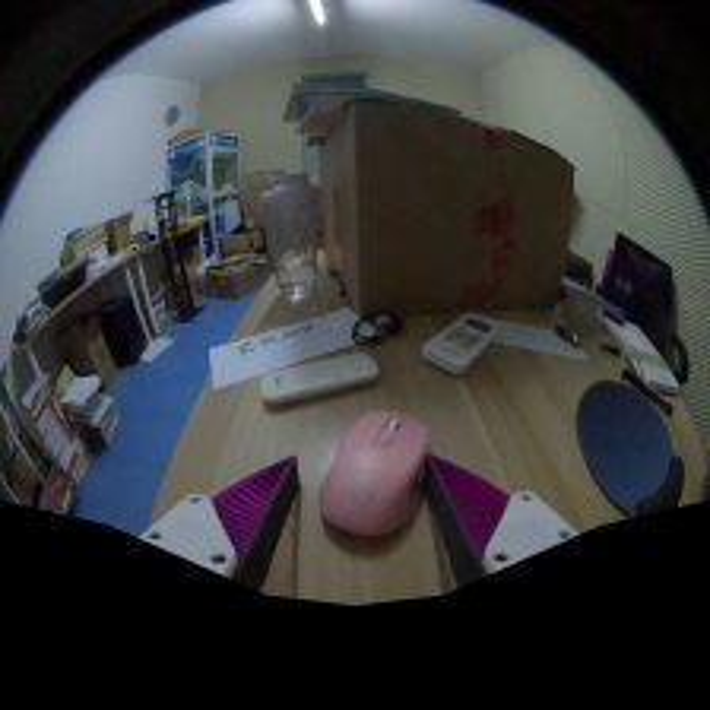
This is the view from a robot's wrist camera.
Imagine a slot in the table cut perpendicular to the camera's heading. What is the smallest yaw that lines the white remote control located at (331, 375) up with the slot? 15°
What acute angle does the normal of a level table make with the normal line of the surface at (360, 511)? 45°
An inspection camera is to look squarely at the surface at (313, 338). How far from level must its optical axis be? 90°
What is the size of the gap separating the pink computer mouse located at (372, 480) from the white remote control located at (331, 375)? 8.5cm
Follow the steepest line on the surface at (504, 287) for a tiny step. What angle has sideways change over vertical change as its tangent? 2°
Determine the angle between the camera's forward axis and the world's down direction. 55°
